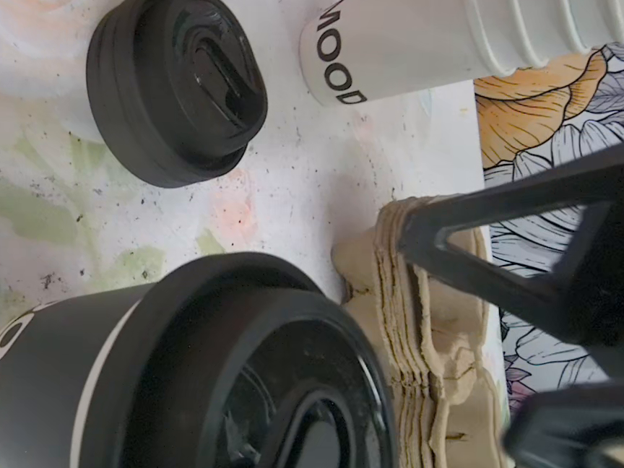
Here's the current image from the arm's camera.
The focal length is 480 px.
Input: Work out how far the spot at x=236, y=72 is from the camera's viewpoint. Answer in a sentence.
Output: The spot at x=236, y=72 is at a depth of 23.8 centimetres.
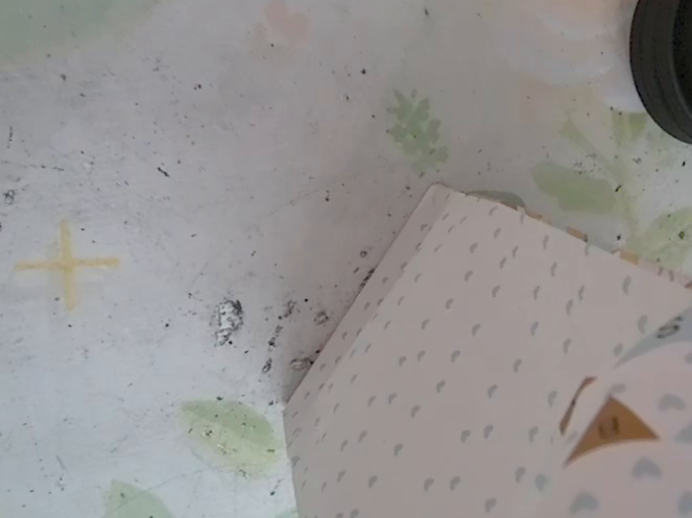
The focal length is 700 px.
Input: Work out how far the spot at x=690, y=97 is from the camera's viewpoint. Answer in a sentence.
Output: The spot at x=690, y=97 is at a depth of 28.0 centimetres.
